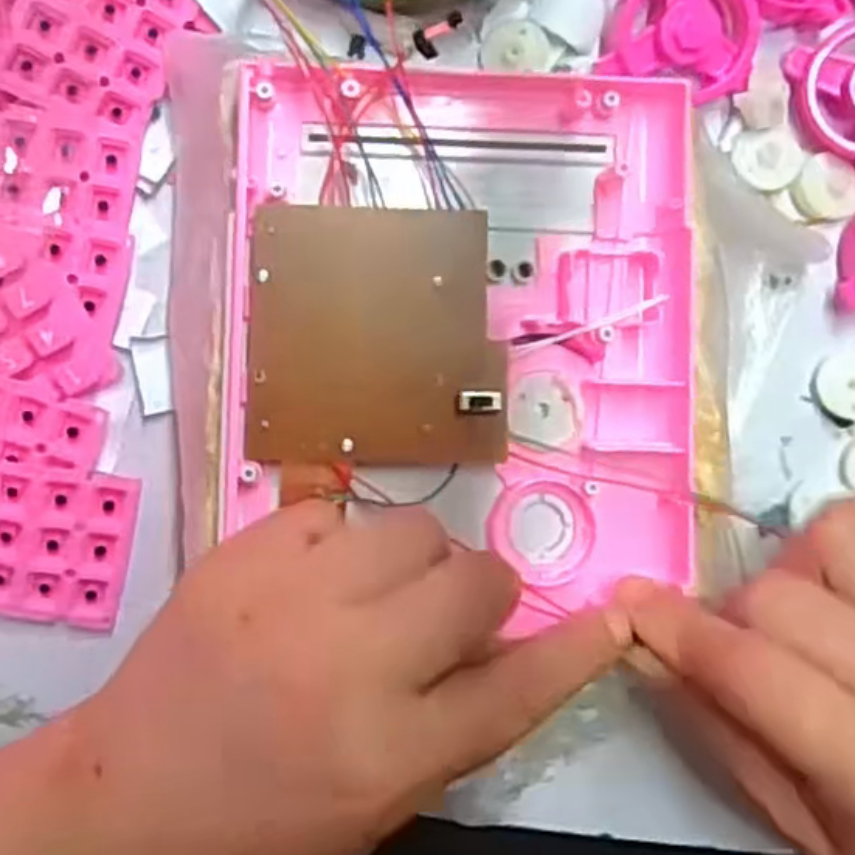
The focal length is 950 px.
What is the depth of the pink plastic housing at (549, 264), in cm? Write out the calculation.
Endpoints: (517, 76), (517, 631)
Real span ≈ 16.1 cm
Span in pixels = 631 - 76 = 555 px
Depth = focal length * real span / span in pixels = 950 * 16.1 / 555 = 27.6 cm
